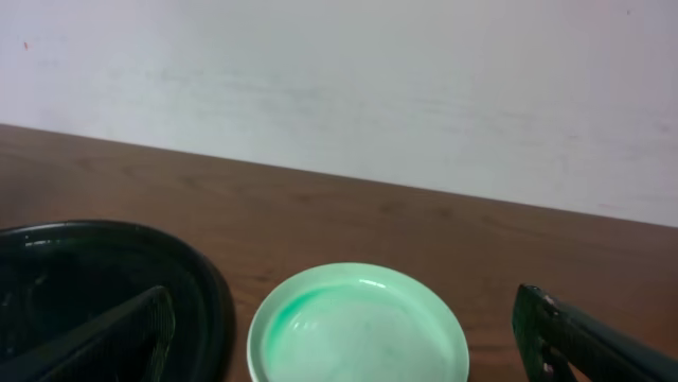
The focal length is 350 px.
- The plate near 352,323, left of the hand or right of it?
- Right
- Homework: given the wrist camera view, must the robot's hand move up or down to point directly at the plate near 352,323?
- Down
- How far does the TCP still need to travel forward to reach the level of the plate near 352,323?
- 17.8 cm
